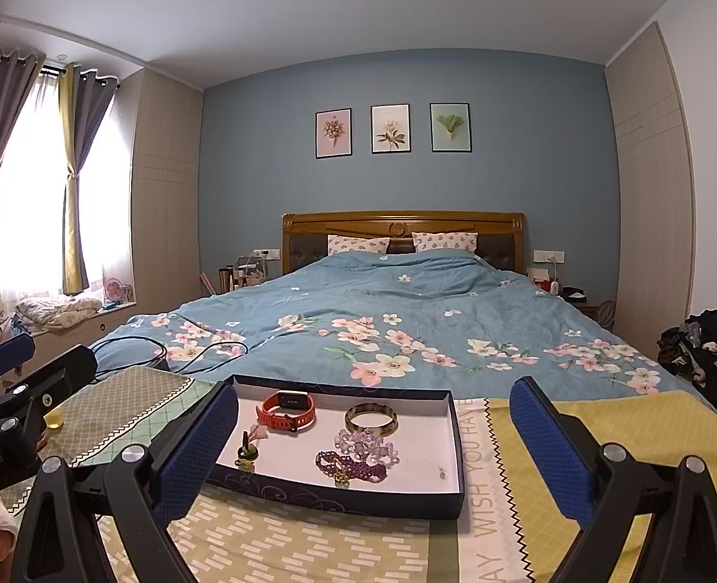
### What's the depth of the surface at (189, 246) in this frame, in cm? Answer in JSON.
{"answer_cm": 276.3}

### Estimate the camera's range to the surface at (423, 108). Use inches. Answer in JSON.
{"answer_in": 87.7}

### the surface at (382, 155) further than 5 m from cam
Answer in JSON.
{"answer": false}

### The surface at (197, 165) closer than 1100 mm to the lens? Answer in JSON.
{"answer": false}

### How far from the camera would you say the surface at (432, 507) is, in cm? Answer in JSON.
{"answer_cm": 21.9}

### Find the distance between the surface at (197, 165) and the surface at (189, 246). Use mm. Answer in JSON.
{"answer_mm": 766}

